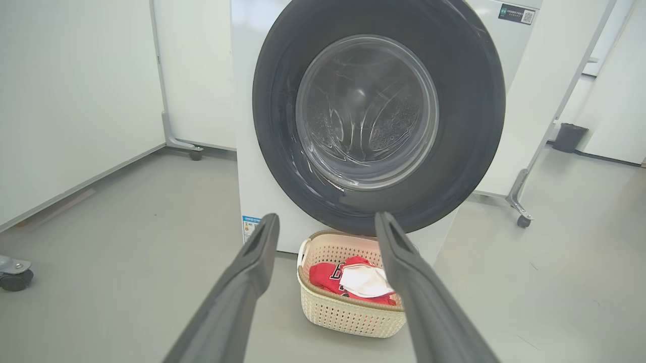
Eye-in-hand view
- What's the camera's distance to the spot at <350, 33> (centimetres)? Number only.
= 46.9
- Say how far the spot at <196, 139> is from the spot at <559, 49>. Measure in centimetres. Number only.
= 156.4
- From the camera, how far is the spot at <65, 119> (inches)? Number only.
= 28.8
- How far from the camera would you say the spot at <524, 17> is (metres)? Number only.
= 0.417
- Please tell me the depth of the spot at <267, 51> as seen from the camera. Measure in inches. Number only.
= 18.8
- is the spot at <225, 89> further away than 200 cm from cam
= Nope
